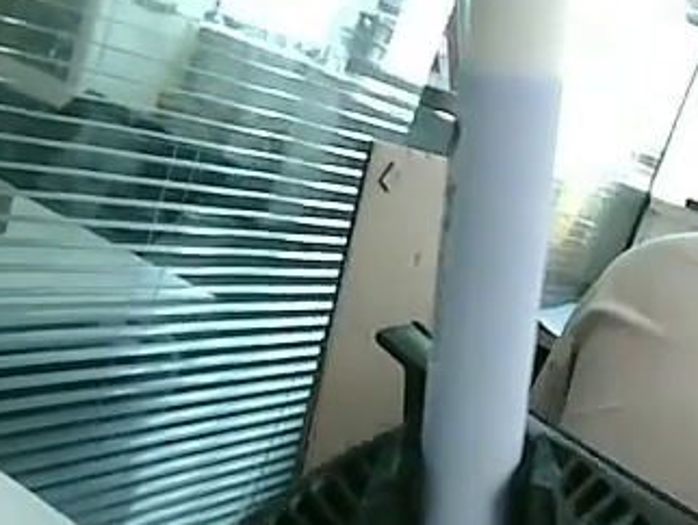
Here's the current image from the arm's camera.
From the look of it, the surface at column 683, row 333 is 27.9 inches from the camera.
Between the surface at column 627, row 515 and the surface at column 683, row 333, the distance is 25.2 inches.
A straight line from the surface at column 480, row 259 to the surface at column 265, row 278 would be 41.5 inches long.
The surface at column 384, row 283 appears at a camera distance of 45.3 inches.
Measured point to point, the surface at column 399, row 94 and the surface at column 384, row 283 are 9.9 inches apart.
